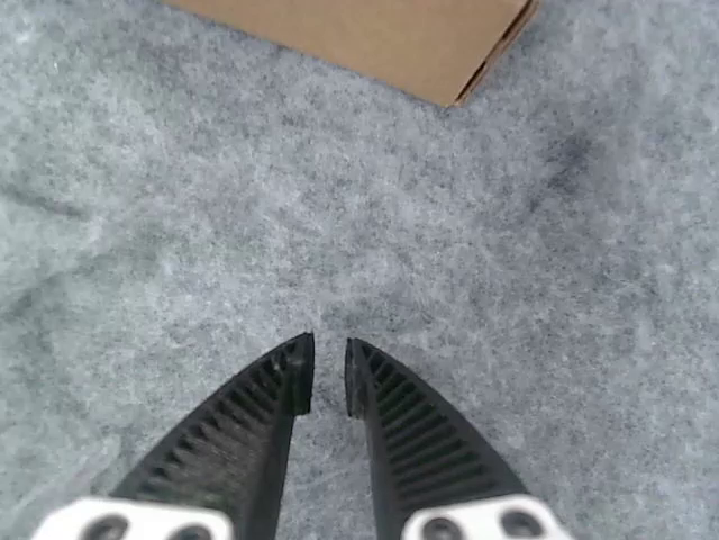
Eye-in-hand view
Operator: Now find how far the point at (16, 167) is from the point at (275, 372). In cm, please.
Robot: 9.0 centimetres
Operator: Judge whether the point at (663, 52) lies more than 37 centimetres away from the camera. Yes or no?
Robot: No
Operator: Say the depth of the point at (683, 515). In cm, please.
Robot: 15.0 centimetres
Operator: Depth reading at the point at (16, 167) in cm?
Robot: 13.4 centimetres
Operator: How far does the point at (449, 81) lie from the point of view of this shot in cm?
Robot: 13.9 centimetres
